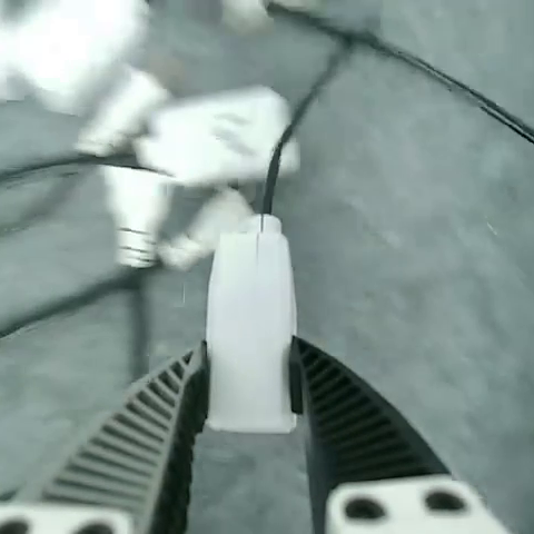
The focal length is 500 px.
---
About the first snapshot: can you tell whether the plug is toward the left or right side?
Left.
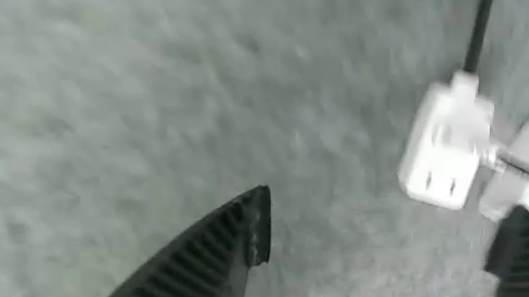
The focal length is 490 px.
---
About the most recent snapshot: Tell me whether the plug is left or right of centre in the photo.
Right.
